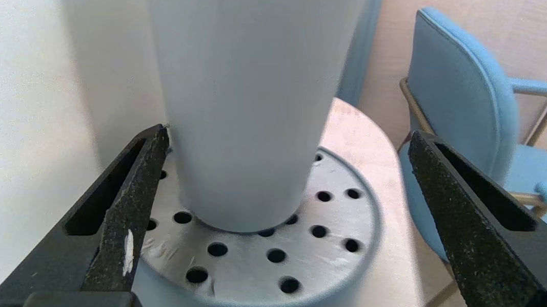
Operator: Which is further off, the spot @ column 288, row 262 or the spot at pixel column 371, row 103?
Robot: the spot at pixel column 371, row 103
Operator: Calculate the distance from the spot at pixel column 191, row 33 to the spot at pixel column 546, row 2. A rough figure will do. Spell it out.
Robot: one hundred ten centimetres
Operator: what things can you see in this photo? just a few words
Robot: pale cup-like object, round surface with holes, tabletop, blue chair, black gripper fingers
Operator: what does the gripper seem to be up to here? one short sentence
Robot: it seems to be picking up or setting down a pale cup-like object on a round surface with holes.
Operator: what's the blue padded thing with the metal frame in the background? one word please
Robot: chair
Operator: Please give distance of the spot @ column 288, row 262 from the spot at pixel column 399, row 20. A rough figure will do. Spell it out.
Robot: ninety-seven centimetres
